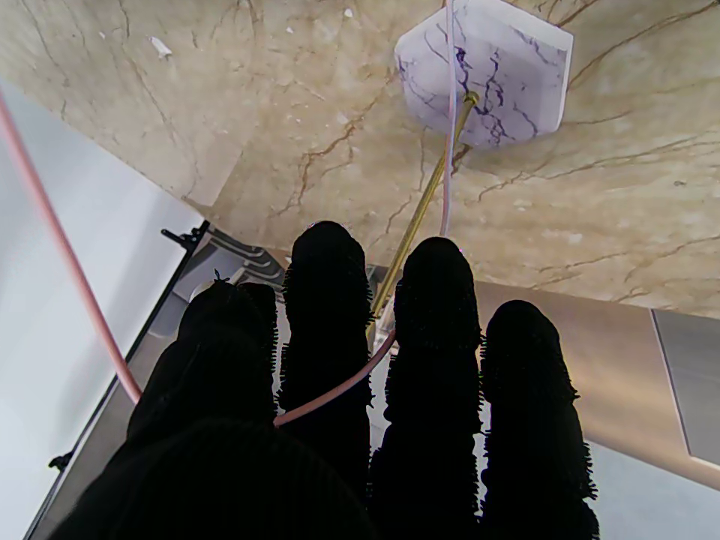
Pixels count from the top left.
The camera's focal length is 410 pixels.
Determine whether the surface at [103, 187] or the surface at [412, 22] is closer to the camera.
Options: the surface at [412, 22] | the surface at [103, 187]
the surface at [412, 22]
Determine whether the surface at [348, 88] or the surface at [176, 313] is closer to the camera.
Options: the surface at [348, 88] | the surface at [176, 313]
the surface at [348, 88]
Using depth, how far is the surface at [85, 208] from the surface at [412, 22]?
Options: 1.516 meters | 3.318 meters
1.516 meters
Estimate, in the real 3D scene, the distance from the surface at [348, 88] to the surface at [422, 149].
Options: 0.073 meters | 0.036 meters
0.073 meters
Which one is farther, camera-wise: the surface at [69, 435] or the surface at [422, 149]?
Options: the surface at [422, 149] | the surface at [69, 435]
the surface at [69, 435]
